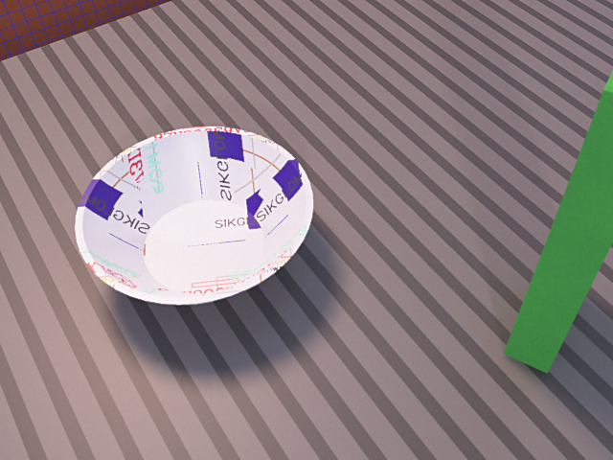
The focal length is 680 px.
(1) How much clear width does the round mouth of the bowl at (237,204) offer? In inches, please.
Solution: 3.1
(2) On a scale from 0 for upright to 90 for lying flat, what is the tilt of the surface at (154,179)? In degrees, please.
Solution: 38
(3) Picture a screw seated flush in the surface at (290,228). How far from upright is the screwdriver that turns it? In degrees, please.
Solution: 53
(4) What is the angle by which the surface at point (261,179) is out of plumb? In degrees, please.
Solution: 38
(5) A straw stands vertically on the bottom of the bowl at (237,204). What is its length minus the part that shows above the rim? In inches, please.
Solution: 0.9
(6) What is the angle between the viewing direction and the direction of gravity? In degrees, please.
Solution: 40
